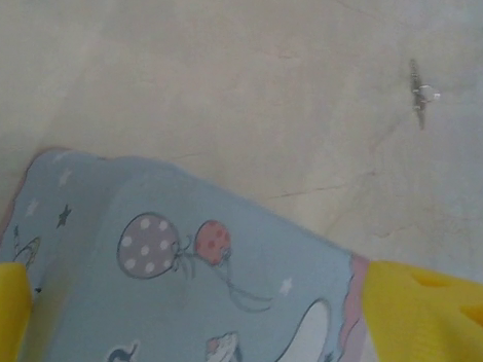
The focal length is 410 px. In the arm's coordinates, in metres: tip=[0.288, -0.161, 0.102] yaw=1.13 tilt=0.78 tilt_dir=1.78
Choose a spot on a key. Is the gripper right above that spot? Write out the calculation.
Key: pixel (421, 93)
Going straight down, the gripper lands at: (174, 273)
Gap right in the picture ≈ 0.300 m
Gap up in the picture ≈ 0.063 m
Picture right, in the arm's axes = (cos(yaw), sin(yaw)) = (cos(1.13), sin(1.13)) = (0.427, 0.904)
Picture up, in the arm's axes = (-sin(yaw), cos(yaw)) = (-0.904, 0.427)
Move = gap right × picture right + gap up × picture up = 0.300 × (0.427, 0.904) + 0.063 × (-0.904, 0.427) = (0.071, 0.298) m
New position = tip + move = (0.288, -0.161) + (0.071, 0.298) = (0.359, 0.137) m
Distance to move = √(0.071² + 0.298²) = 0.306 m
Lined up (within 0.02 m)? 0.306 ≥ 0.02, so no
